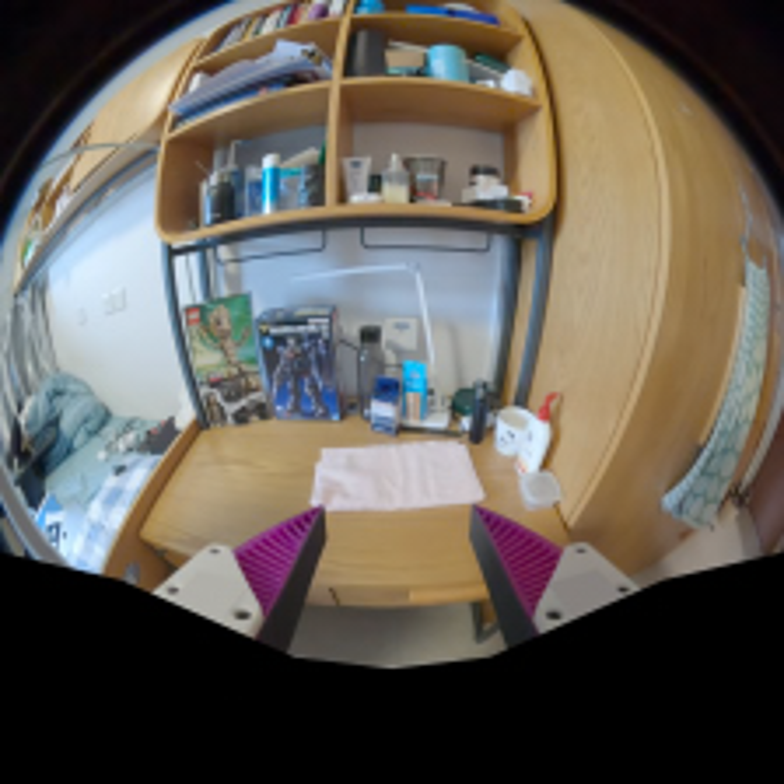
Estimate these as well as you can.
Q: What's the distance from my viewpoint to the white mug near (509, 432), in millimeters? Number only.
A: 666
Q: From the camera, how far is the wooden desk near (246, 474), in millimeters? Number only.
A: 648
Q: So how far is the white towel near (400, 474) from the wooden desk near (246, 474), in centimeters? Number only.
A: 36.3
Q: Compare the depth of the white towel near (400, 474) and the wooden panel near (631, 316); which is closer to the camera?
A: wooden panel
